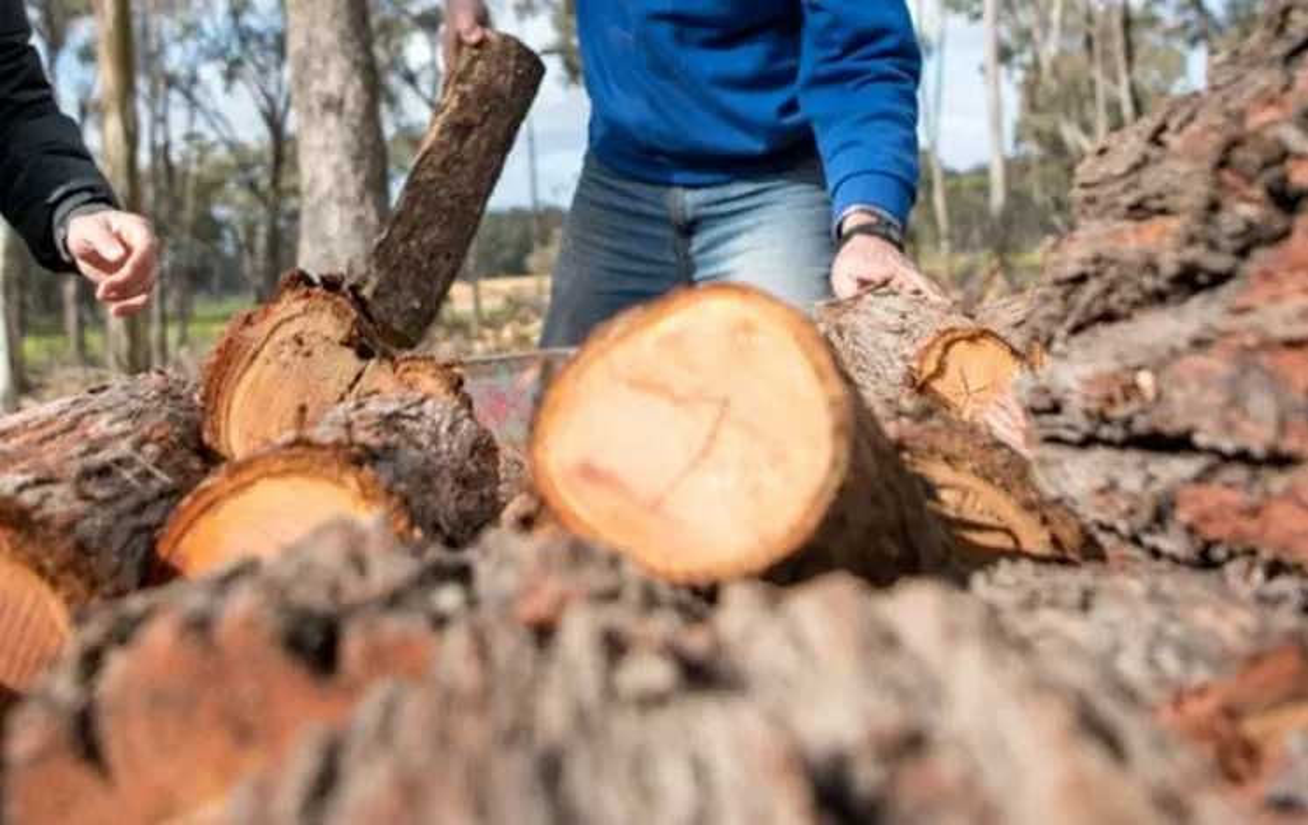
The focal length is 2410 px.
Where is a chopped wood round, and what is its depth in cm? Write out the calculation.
Location: (727, 448)
Endpoints: (552, 385), (945, 539)
Size in the image = √((945 - 552)² + (539 - 385)²) = 422 px
Physical size ≈ 34.6 cm
Distance from the camera = focal length · physical size / size in the image = 2410 · 34.6 / 422 = 197.6 cm
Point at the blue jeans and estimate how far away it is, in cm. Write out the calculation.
Location: (689, 243)
Endpoints: (559, 264), (829, 222)
Size in the image = √((829 - 559)² + (264 - 222)²) = 273 px
Physical size ≈ 36.3 cm
Distance from the camera = focal length · physical size / size in the image = 2410 · 36.3 / 273 = 320.5 cm
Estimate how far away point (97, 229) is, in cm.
268.5
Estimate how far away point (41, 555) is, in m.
2.061
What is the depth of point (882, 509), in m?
2.006
